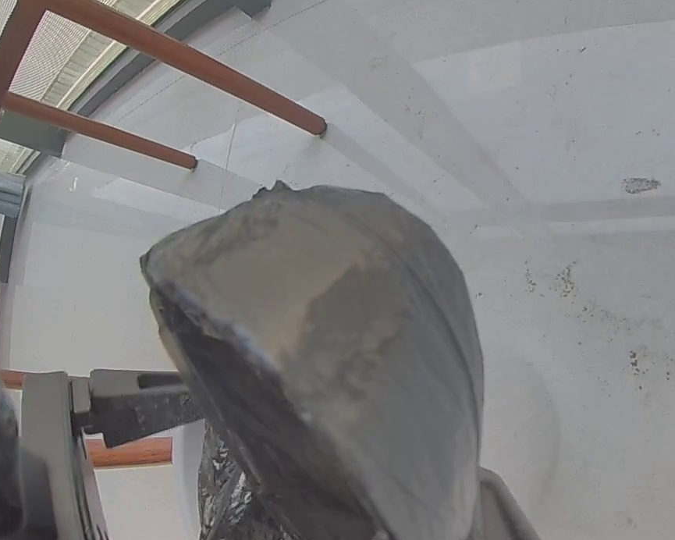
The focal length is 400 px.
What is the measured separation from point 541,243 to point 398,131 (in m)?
0.23

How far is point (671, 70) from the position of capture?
273 mm

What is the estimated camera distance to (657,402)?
0.26m

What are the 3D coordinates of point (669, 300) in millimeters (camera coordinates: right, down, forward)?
(277, 28, 264)

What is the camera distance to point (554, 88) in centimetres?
35.2

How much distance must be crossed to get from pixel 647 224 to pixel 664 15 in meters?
0.23

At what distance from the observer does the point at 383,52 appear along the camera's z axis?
20.22 inches

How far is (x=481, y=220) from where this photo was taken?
39.1 cm

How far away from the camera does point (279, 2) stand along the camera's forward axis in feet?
2.35

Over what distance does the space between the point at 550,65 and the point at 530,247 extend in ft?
0.67

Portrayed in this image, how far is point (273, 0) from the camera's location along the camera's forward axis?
2.408 feet

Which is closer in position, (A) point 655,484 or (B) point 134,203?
(A) point 655,484

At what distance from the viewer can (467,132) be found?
0.41 m

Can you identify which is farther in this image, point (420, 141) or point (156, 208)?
point (156, 208)

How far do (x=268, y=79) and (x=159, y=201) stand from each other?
356 millimetres

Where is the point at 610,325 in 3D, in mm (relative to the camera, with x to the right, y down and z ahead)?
(235, 51, 297)

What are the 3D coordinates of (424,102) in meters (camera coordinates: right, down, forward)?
(0.097, -0.202, 0.457)

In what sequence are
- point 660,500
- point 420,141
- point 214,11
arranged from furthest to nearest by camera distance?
point 214,11
point 420,141
point 660,500

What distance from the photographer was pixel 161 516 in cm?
73.4

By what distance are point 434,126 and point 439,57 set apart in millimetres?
96

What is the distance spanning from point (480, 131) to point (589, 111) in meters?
0.12

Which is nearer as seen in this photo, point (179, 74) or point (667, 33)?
point (667, 33)

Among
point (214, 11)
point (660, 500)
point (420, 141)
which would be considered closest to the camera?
point (660, 500)
